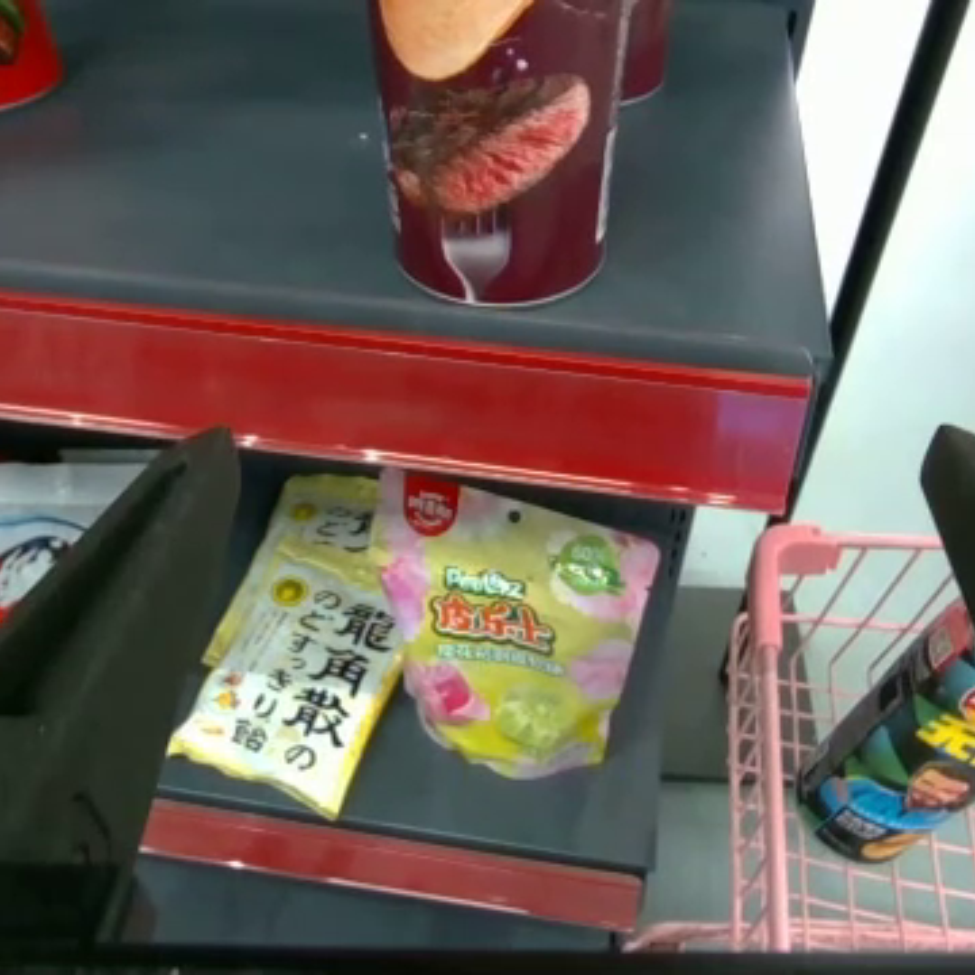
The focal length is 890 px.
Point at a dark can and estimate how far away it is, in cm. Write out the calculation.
Location: (919, 754)
Edge pixels: (869, 691), (953, 814)
Size in pixels = √((953 - 869)² + (814 - 691)²) = 149 px
True size ≈ 6.8 cm
Distance from the camera = focal length × true size / size in pixels = 890 × 6.8 / 149 = 40.6 cm
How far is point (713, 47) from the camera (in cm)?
38.6
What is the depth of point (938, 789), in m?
0.41
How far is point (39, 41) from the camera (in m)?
0.35
